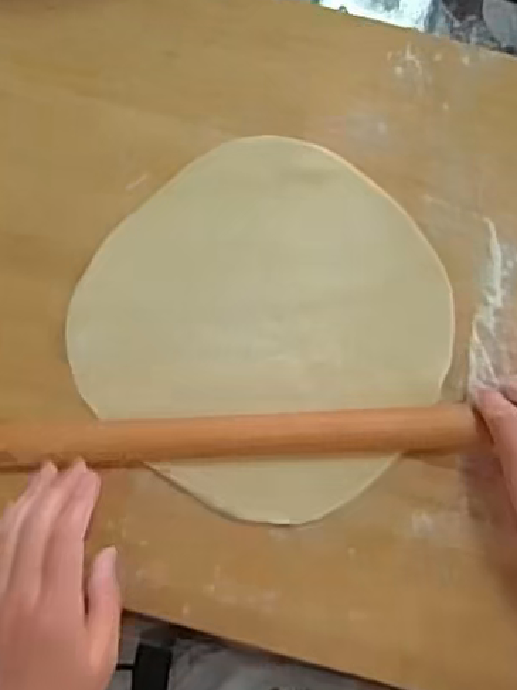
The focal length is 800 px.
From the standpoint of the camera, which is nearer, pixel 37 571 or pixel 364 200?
pixel 37 571

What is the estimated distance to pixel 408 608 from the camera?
0.55m

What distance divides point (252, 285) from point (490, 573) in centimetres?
24.1

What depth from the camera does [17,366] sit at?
1.697 ft

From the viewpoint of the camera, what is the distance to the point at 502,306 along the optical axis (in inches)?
20.61

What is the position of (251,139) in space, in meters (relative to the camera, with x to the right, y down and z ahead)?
(-0.005, -0.131, 0.499)

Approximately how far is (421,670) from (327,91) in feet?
1.27

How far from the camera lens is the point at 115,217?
20.05 inches

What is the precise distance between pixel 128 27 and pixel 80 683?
38.3 centimetres

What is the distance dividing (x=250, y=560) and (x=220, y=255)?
19.9cm

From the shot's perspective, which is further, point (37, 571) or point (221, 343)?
point (221, 343)

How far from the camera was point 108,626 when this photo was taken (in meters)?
0.46

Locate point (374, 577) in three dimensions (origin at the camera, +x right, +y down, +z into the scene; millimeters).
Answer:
(74, 148, 542)

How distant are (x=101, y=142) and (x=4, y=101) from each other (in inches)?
2.74

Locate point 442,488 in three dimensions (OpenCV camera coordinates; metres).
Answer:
(0.116, 0.089, 0.526)

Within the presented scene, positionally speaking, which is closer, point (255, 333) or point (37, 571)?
point (37, 571)

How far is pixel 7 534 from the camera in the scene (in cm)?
46.1

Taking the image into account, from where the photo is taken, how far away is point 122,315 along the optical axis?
0.52 metres

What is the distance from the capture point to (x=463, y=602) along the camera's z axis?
54.9 centimetres

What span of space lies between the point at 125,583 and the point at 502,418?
25.7 cm

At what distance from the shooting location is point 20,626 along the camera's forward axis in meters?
0.43
